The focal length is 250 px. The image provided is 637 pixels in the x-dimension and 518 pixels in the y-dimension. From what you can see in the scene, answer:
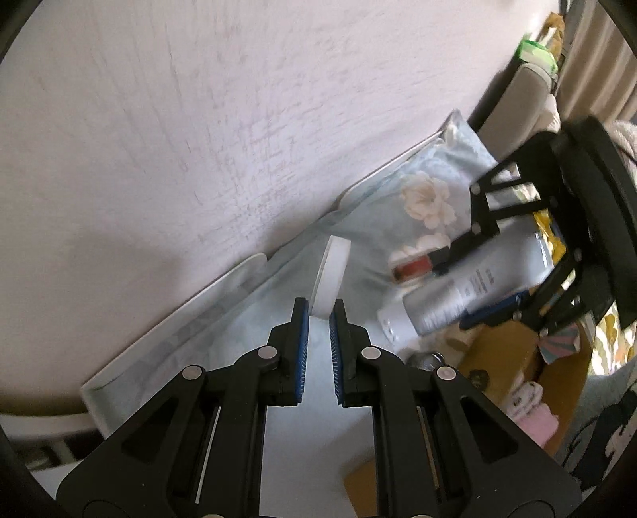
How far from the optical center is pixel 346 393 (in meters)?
0.068

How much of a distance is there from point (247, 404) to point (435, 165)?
0.487 m

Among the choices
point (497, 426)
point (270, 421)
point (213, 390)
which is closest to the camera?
point (497, 426)

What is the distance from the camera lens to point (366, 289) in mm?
271

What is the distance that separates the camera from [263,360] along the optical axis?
0.075 m

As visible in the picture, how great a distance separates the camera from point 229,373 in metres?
0.074

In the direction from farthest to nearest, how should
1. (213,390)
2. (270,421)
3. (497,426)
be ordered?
(270,421)
(213,390)
(497,426)

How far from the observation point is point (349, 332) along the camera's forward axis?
9.4cm

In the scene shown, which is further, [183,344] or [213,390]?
[183,344]

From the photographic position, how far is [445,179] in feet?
1.333

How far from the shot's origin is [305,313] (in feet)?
0.354

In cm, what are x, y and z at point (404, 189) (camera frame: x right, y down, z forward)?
(14.3, -12.0, 36.4)

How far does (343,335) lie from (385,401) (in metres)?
0.037

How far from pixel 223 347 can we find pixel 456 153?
48.6 centimetres

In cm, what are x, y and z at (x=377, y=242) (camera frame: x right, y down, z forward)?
(7.7, -2.7, 30.1)

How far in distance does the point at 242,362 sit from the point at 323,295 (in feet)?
0.173

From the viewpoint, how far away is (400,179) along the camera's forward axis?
0.368 m

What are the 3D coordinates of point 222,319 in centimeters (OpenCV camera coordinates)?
(-8.5, 5.0, 20.9)

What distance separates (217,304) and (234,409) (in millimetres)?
173

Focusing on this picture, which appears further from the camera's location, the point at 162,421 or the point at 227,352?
the point at 227,352

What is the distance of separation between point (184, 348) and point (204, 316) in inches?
1.42

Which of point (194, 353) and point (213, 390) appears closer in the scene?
point (213, 390)

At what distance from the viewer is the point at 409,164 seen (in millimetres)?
390
